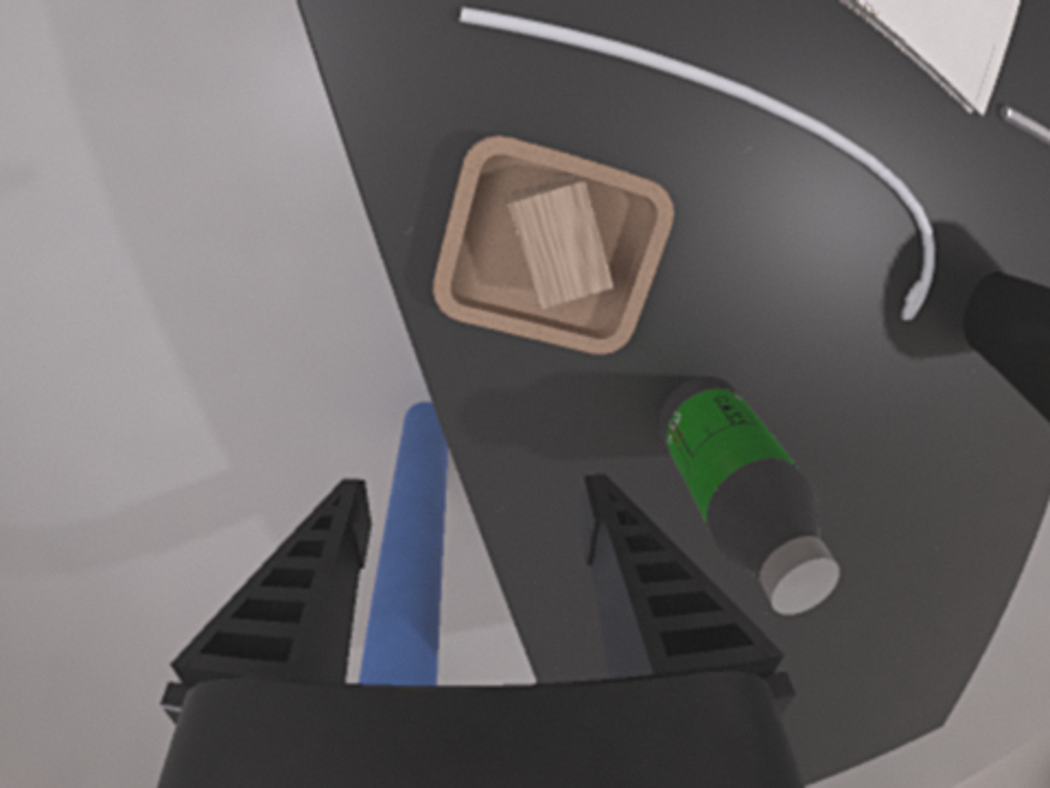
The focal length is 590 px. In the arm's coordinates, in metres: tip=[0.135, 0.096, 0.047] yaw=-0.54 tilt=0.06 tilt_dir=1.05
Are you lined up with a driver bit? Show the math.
Driver bit: at (1033, 128)
Going straight down, the gripper lands at: (472, 314)
Gap right in the picture ~ 0.341 m
Gap up in the picture ~ 0.130 m
Picture right, in the arm's axes = (cos(yaw), sin(yaw)) = (cos(-0.54), sin(-0.54)) = (0.858, -0.514)
Picture up, in the arm's axes = (-sin(yaw), cos(yaw)) = (0.514, 0.858)
Move = gap right * picture right + gap up * picture up = 0.341 * (0.858, -0.514) + 0.130 * (0.514, 0.858) = (0.359, -0.064) m
Goal = tip + move = (0.135, 0.096) + (0.359, -0.064) = (0.494, 0.032) m
Length of the move = sqrt(0.359**2 + (-0.064)**2) = 0.365 m
Lined up (within 0.02 m)? 0.365 >= 0.02, so no
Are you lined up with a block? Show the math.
Block: at (558, 239)
Going straight down, the gripper lands at: (472, 314)
Gap right in the picture ~ 0.036 m
Gap up in the picture ~ 0.039 m
Picture right, in the arm's axes = (cos(yaw), sin(yaw)) = (cos(-0.54), sin(-0.54)) = (0.858, -0.514)
Picture up, in the arm's axes = (-sin(yaw), cos(yaw)) = (0.514, 0.858)
Move = gap right * picture right + gap up * picture up = 0.036 * (0.858, -0.514) + 0.039 * (0.514, 0.858) = (0.051, 0.015) m
Goal = tip + move = (0.135, 0.096) + (0.051, 0.015) = (0.186, 0.111) m
Length of the move = sqrt(0.051**2 + 0.015**2) = 0.053 m
Lined up (within 0.02 m)? 0.053 >= 0.02, so no
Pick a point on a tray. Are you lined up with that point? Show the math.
Tray: at (499, 259)
Going straight down, the gripper lands at: (472, 314)
Gap right in the picture ~ 0.013 m
Gap up in the picture ~ 0.023 m
Picture right, in the arm's axes = (cos(yaw), sin(yaw)) = (cos(-0.54), sin(-0.54)) = (0.858, -0.514)
Picture up, in the arm's axes = (-sin(yaw), cos(yaw)) = (0.514, 0.858)
Move = gap right * picture right + gap up * picture up = 0.013 * (0.858, -0.514) + 0.023 * (0.514, 0.858) = (0.023, 0.013) m
Goal = tip + move = (0.135, 0.096) + (0.023, 0.013) = (0.158, 0.109) m
Length of the move = sqrt(0.023**2 + 0.013**2) = 0.026 m
Lined up (within 0.02 m)? 0.026 >= 0.02, so no
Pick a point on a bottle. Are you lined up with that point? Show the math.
Bottle: at (749, 493)
Going straight down, the gripper lands at: (472, 314)
Gap right in the picture ~ 0.111 m
Gap up in the picture ~ -0.047 m
Picture right, in the arm's axes = (cos(yaw), sin(yaw)) = (cos(-0.54), sin(-0.54)) = (0.858, -0.514)
Picture up, in the arm's axes = (-sin(yaw), cos(yaw)) = (0.514, 0.858)
Move = gap right * picture right + gap up * picture up = 0.111 * (0.858, -0.514) + (-0.047) * (0.514, 0.858) = (0.071, -0.097) m
Goal = tip + move = (0.135, 0.096) + (0.071, -0.097) = (0.206, -0.001) m
Length of the move = sqrt(0.071**2 + (-0.097)**2) = 0.120 m
Lined up (within 0.02 m)? 0.120 >= 0.02, so no
